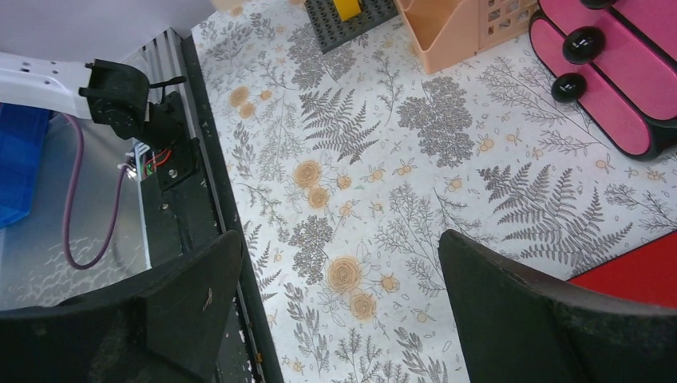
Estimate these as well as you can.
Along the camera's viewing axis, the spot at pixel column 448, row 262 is 137 millimetres out.
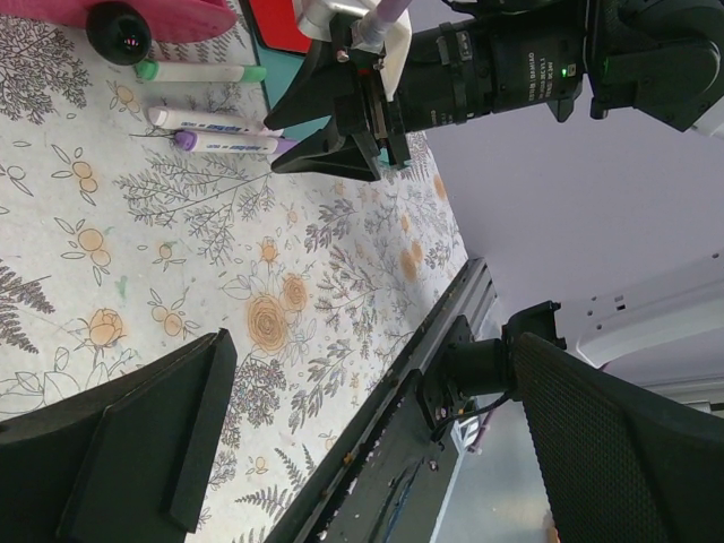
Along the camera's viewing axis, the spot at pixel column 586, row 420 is 94 millimetres out.
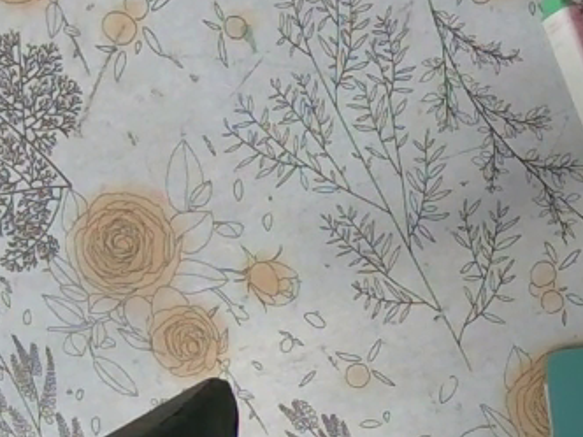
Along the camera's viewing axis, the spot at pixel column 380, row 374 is 274 millimetres out.
